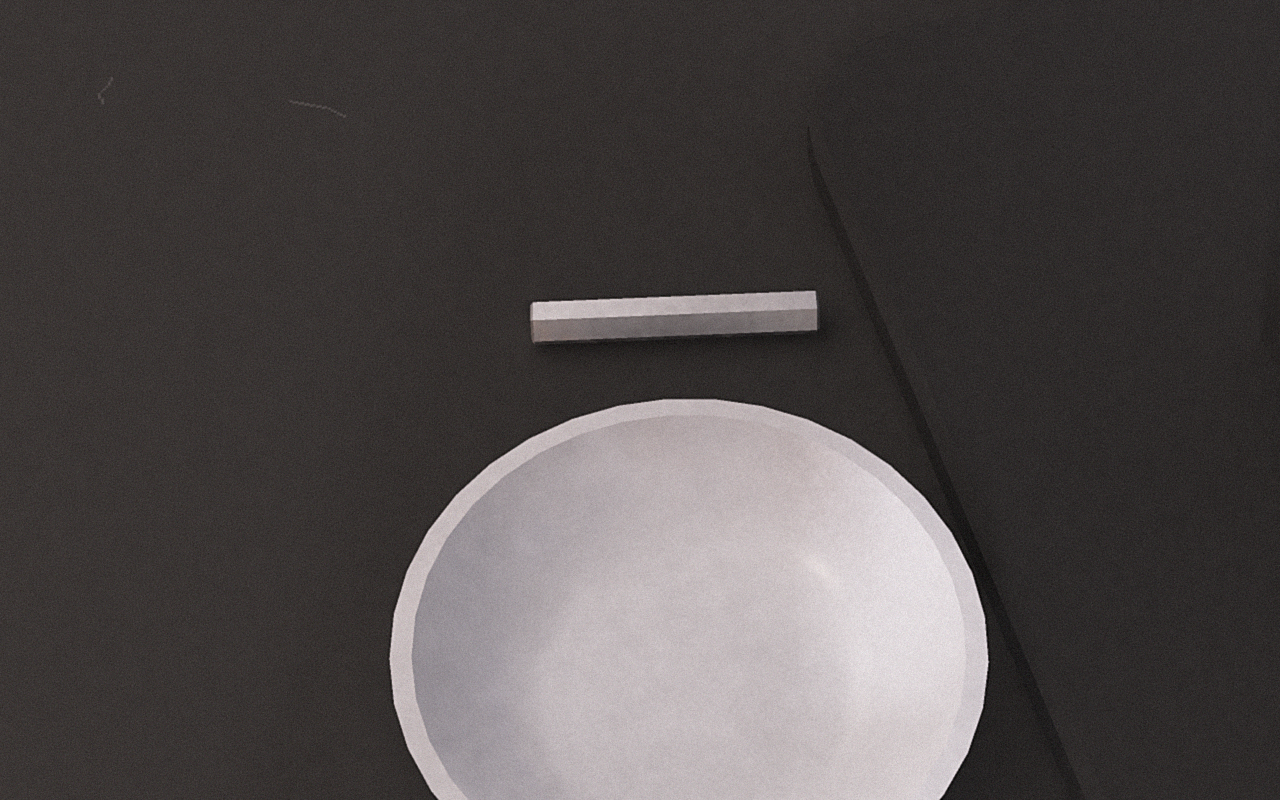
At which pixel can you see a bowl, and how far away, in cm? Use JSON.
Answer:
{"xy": [689, 619], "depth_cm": 33.1}

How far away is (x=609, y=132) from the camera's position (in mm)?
395

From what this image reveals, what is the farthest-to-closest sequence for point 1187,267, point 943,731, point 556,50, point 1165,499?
point 556,50, point 1187,267, point 1165,499, point 943,731

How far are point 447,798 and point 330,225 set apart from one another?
12.2 cm

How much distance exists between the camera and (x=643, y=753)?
31.8 centimetres

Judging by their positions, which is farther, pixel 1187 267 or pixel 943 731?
pixel 1187 267

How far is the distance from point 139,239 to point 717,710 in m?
0.134

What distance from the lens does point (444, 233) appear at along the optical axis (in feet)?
1.252

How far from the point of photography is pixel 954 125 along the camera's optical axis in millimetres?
380

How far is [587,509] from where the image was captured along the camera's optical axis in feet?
1.102

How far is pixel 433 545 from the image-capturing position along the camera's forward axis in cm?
32.2

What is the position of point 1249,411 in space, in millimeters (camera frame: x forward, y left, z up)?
(343, -93, -2)

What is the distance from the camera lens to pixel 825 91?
38.6 cm

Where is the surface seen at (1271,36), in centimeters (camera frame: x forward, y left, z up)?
(39.1, -10.9, 6.3)

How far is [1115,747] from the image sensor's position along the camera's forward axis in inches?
12.20

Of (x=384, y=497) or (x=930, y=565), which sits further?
(x=384, y=497)

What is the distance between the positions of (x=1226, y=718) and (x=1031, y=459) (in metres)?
0.049

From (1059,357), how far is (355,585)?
0.373ft
